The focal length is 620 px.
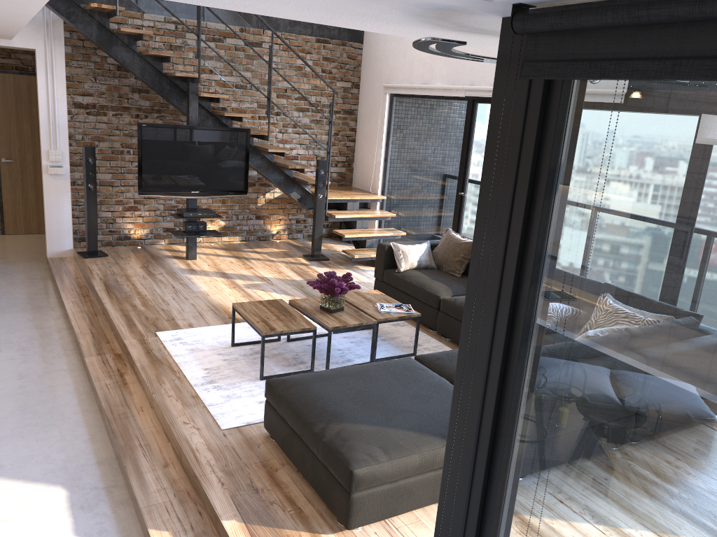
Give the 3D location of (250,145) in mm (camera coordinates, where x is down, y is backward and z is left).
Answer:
(-1591, -7456, 1299)

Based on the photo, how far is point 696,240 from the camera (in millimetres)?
959

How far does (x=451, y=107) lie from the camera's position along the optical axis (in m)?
6.97

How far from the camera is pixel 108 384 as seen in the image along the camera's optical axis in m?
4.23

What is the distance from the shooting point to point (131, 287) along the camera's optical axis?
19.6 feet

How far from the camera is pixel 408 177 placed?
7771 millimetres

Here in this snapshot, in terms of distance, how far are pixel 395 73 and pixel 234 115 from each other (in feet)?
7.16

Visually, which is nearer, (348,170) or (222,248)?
(222,248)

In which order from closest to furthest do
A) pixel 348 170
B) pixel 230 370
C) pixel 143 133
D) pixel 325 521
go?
pixel 325 521, pixel 230 370, pixel 143 133, pixel 348 170

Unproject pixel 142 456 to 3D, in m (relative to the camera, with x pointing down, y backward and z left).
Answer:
(0.99, -3.43, 1.19)

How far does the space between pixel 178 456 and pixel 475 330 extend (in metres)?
2.57

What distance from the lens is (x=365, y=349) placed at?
4905 millimetres

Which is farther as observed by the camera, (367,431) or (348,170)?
(348,170)

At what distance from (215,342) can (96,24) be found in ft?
12.3

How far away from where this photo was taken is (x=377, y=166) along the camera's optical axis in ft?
27.1

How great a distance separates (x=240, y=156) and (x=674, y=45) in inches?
252

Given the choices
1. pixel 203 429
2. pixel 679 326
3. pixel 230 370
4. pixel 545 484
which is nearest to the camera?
pixel 679 326

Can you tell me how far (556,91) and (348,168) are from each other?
771 cm

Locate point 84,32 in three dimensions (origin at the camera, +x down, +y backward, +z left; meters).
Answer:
(-2.46, -6.20, 2.74)

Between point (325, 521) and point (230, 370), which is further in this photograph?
point (230, 370)

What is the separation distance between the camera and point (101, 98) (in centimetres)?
693

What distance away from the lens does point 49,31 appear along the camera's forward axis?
651cm

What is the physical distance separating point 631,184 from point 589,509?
608 mm
